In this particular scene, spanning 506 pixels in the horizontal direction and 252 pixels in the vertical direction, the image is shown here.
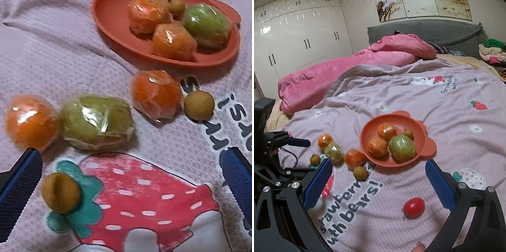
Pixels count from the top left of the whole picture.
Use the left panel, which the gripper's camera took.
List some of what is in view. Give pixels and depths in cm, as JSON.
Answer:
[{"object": "little brown ball", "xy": [199, 105], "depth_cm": 17.5}, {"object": "green fruit", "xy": [97, 122], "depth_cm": 14.5}, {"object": "small brown fruit", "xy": [61, 192], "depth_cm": 13.9}, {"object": "plate", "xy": [116, 27], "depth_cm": 21.2}]

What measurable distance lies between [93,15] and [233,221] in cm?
21.4

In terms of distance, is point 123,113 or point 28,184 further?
point 123,113

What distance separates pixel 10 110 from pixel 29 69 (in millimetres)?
59

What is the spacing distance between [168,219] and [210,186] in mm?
42

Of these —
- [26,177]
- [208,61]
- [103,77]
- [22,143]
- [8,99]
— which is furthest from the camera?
[208,61]

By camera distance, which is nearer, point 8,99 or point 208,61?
point 8,99

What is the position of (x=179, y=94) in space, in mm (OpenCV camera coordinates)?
(41, -24, 171)

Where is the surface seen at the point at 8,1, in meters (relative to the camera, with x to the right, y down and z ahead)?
(-0.137, -0.136, 0.207)

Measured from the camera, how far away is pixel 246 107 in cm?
19.2

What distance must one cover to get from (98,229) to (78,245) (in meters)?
0.019

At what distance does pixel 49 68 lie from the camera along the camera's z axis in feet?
0.610

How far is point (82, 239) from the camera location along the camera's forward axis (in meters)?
0.140

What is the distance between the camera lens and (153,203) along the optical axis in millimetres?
154

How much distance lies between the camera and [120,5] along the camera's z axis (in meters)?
0.225

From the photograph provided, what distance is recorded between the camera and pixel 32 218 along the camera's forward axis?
142 mm

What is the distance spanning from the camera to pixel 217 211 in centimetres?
14.7

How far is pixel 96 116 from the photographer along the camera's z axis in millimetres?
147
